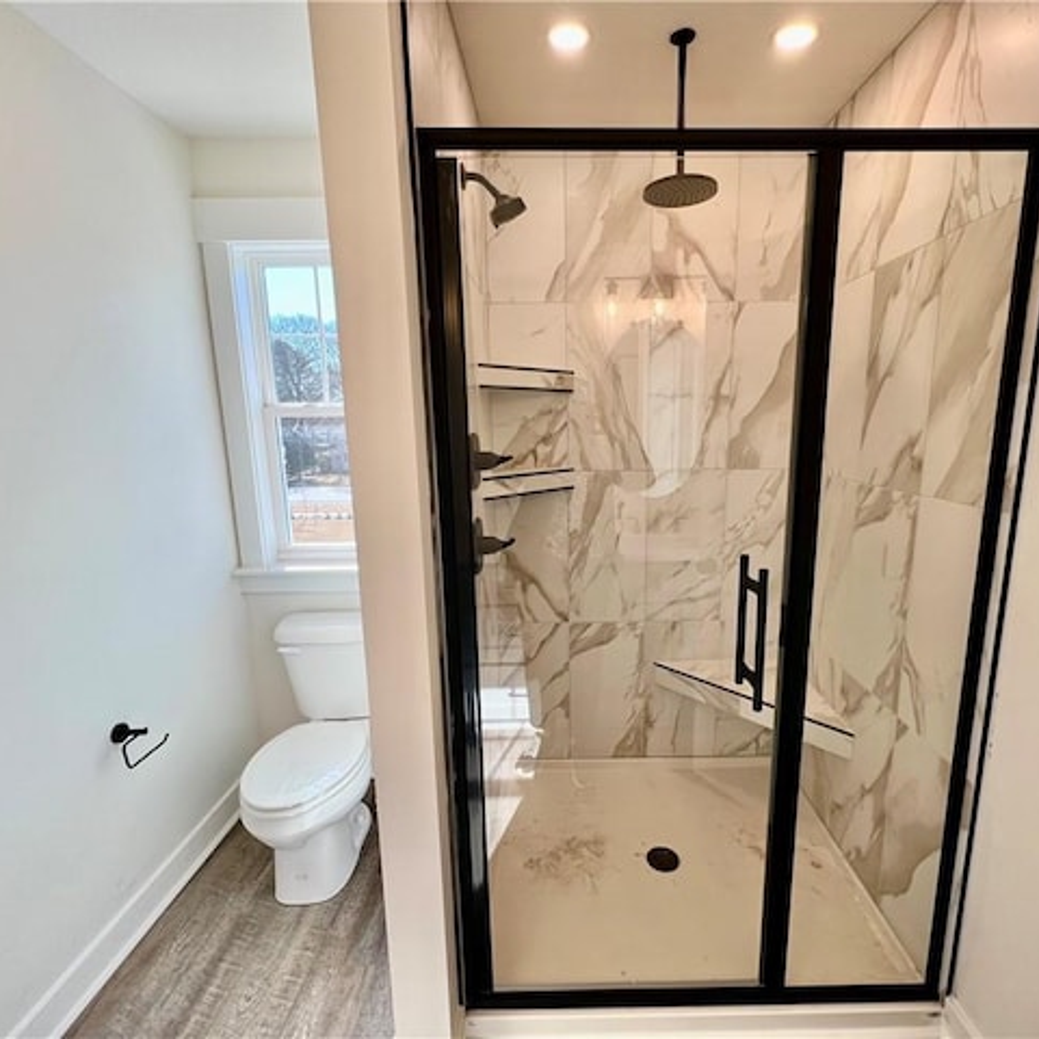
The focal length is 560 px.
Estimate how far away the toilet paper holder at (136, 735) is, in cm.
165.0
